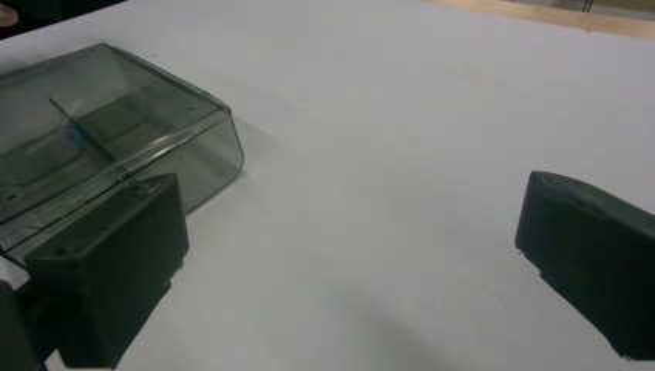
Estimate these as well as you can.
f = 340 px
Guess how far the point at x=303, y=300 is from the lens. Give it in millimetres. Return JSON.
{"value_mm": 159}
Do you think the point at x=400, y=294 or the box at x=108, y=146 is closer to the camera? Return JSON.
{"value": "point at x=400, y=294"}
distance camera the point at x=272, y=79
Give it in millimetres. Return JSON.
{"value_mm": 309}
